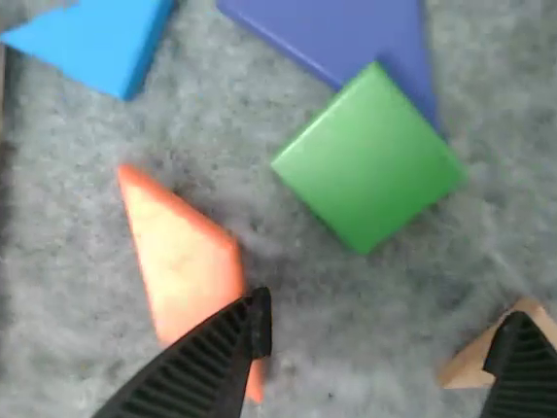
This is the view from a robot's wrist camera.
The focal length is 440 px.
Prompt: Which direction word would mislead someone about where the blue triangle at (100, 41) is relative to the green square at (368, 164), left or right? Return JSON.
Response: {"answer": "right"}

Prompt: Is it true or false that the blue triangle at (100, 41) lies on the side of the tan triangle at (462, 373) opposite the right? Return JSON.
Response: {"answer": "true"}

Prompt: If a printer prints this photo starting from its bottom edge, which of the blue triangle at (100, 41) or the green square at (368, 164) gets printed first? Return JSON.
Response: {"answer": "the green square"}

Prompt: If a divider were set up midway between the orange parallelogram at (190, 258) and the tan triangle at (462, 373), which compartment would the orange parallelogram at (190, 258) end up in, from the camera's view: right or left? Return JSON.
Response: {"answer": "left"}

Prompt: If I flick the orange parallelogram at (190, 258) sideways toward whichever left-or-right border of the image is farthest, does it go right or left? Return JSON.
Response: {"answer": "right"}

